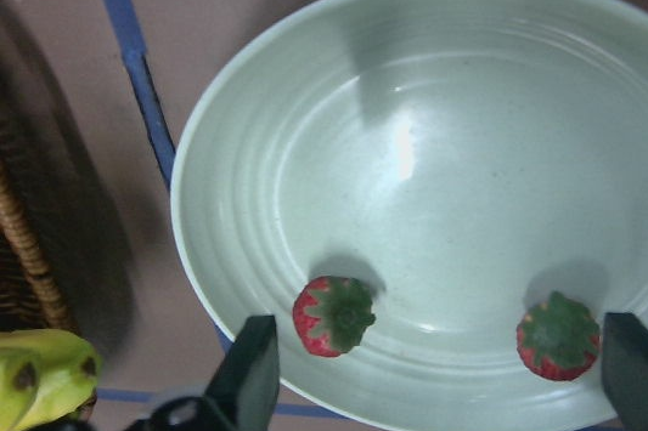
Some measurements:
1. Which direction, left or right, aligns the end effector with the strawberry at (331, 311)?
Relative to my fingers, the strawberry at (331, 311) is on my left.
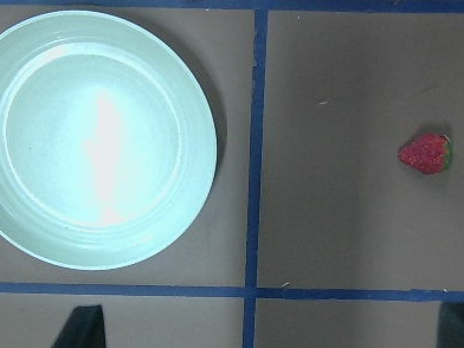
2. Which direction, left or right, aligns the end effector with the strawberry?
Relative to my fingers, the strawberry is on my right.
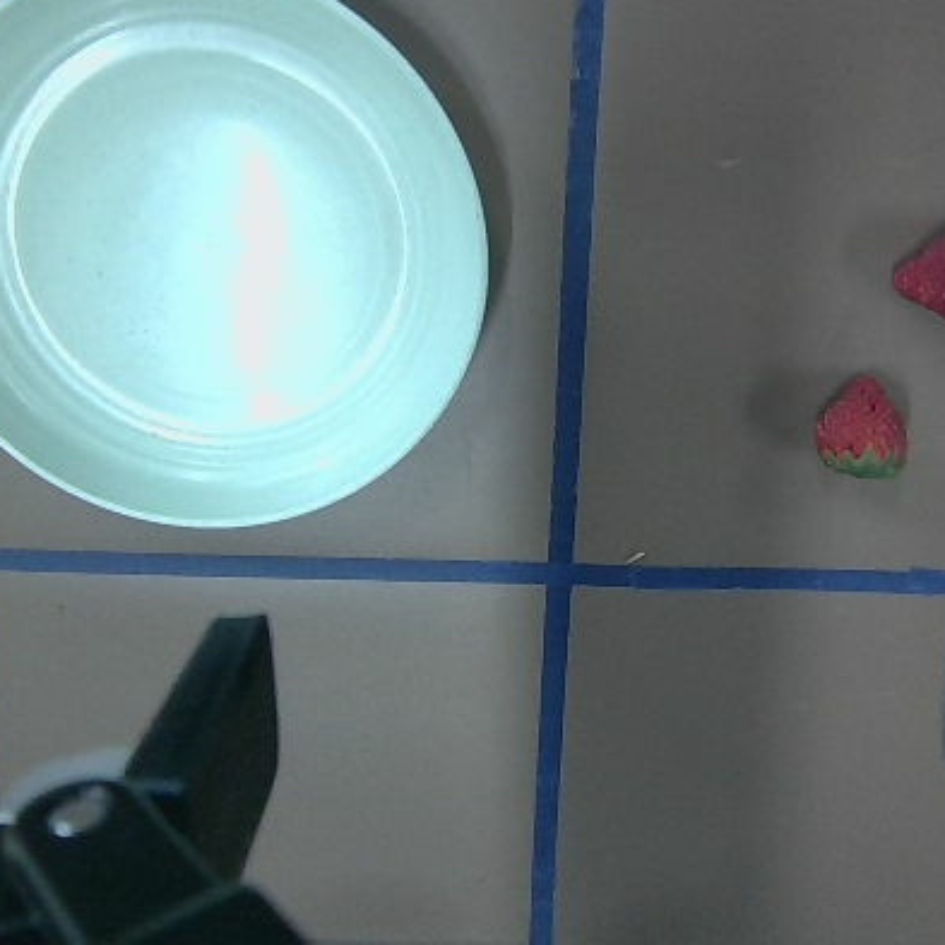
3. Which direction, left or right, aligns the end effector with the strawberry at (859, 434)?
Relative to my fingers, the strawberry at (859, 434) is on my right.
